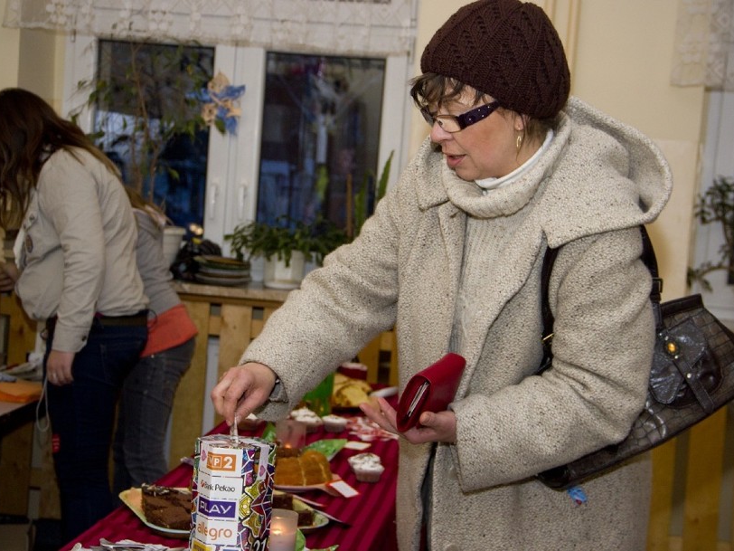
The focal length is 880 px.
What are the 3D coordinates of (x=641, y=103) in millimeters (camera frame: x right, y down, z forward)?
(960, -601, 3067)

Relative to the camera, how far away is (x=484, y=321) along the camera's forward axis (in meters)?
1.34

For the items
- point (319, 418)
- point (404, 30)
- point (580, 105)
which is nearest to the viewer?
point (580, 105)

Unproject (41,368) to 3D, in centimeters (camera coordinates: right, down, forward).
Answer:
(-125, 36, 337)

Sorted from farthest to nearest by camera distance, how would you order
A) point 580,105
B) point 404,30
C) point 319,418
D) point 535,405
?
point 404,30 > point 319,418 > point 580,105 > point 535,405

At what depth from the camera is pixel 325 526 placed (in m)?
1.73

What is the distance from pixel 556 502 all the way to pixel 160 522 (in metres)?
0.69

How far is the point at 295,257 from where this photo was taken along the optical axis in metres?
3.74

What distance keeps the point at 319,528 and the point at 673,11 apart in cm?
230

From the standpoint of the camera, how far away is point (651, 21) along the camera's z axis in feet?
10.1

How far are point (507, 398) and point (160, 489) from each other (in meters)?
0.75

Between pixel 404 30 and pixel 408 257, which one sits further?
pixel 404 30

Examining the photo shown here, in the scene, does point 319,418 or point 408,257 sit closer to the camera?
point 408,257

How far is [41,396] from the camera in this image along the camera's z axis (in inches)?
113

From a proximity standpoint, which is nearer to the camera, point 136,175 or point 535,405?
point 535,405

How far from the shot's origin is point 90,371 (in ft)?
8.91

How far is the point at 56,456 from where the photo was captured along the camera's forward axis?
2.74 m

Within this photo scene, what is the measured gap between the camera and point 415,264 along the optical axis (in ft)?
4.84

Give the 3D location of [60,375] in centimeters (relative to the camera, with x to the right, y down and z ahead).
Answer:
(-92, 30, 265)

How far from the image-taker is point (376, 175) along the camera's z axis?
396cm

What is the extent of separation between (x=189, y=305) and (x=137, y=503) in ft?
6.64

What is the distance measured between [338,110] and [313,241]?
26.5 inches

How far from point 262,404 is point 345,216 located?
2.60m
